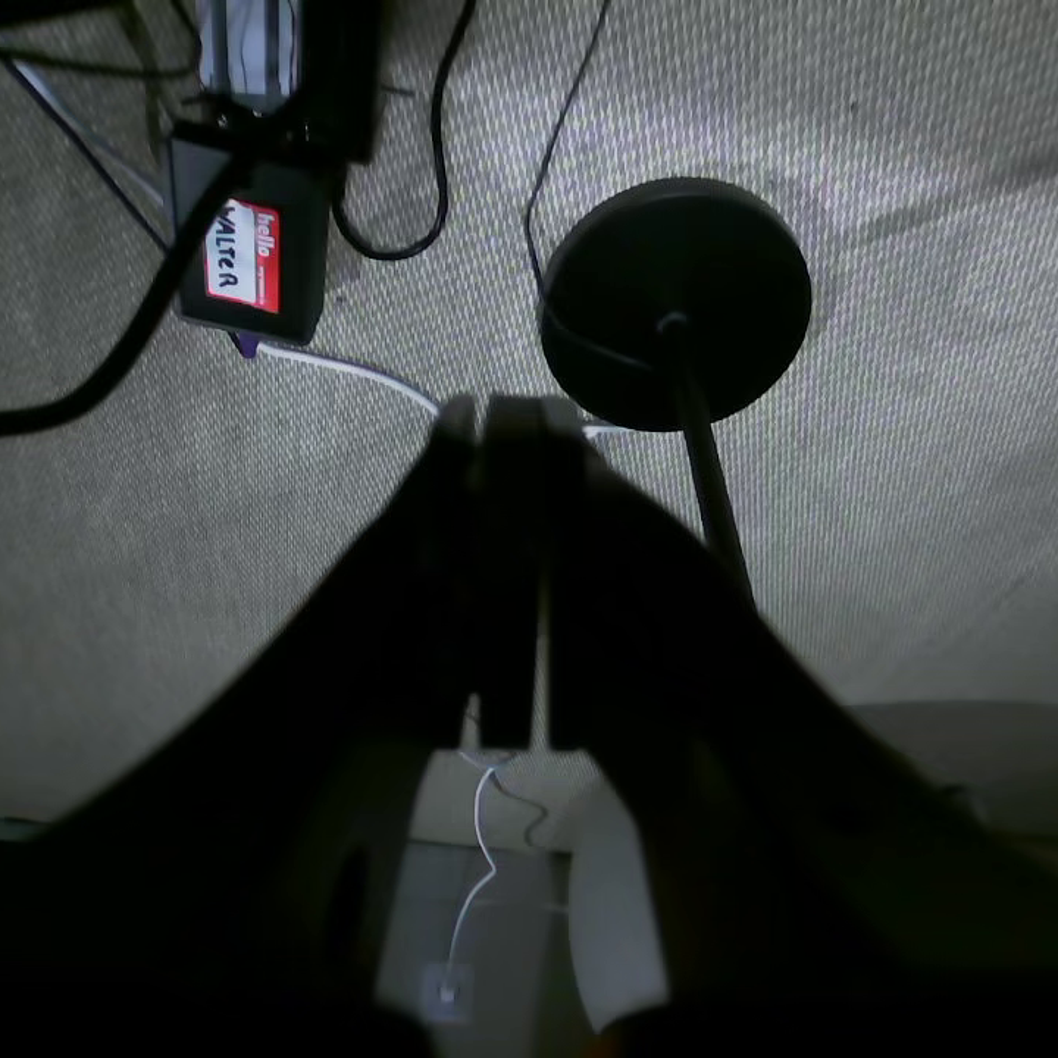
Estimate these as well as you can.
[request] How far back from the lens is the red label (centimetres)?
[reply] 53.3 cm
[request] To pick up the red label, how wide is it across (centimetres)?
[reply] 4.9 cm
